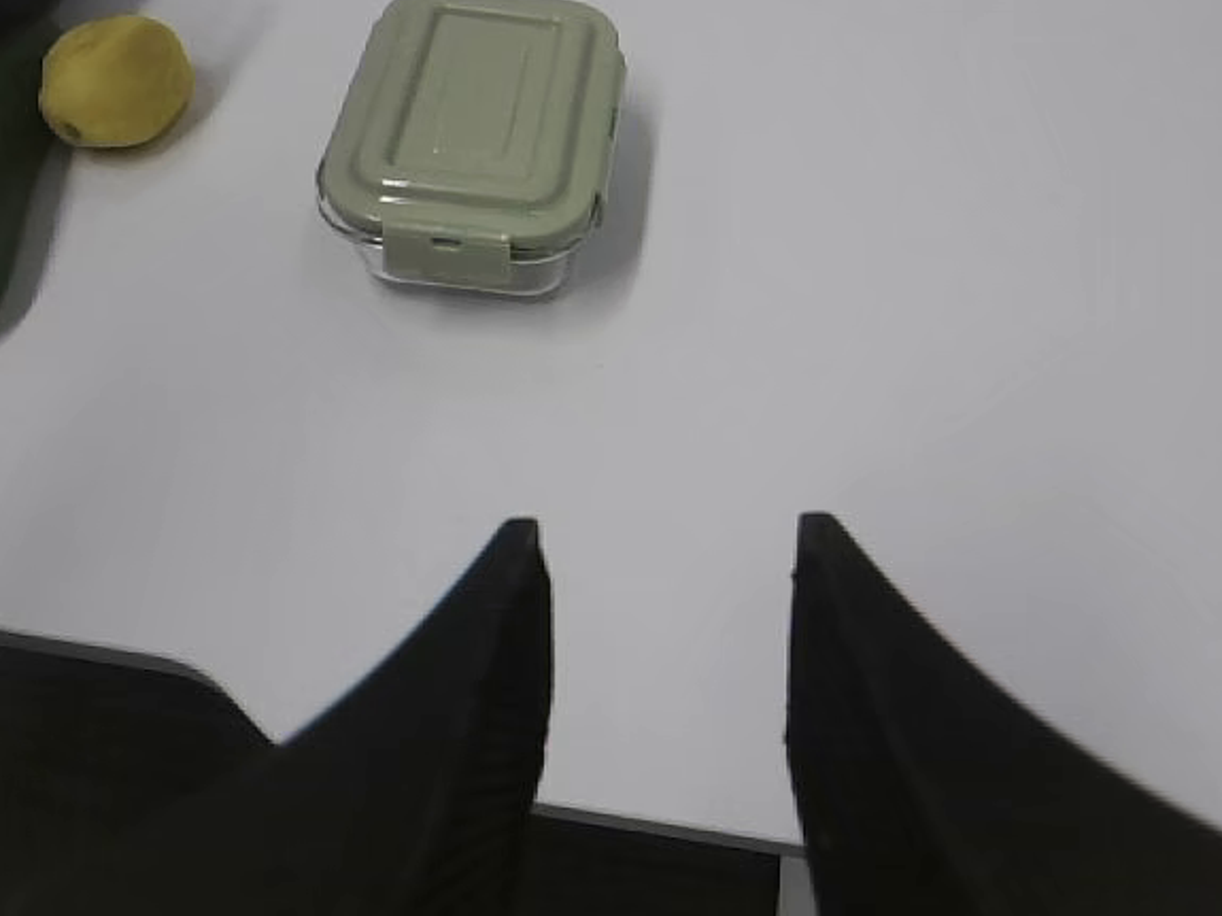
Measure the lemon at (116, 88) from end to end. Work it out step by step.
True size ≈ 5.2 cm
Opposite edges: (116, 18), (116, 145)
Size in pixels = 145 - 18 = 127 px
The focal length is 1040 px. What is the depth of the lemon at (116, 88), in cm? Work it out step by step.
Depth = focal length × true size / size in pixels = 1040 × 5.2 / 127 = 42.6 cm
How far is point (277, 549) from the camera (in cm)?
35.3
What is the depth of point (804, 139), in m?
0.487
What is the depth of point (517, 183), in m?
0.376
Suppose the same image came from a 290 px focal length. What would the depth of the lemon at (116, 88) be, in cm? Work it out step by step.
Depth = focal length × true size / size in pixels = 290 × 5.2 / 127 = 11.9 cm
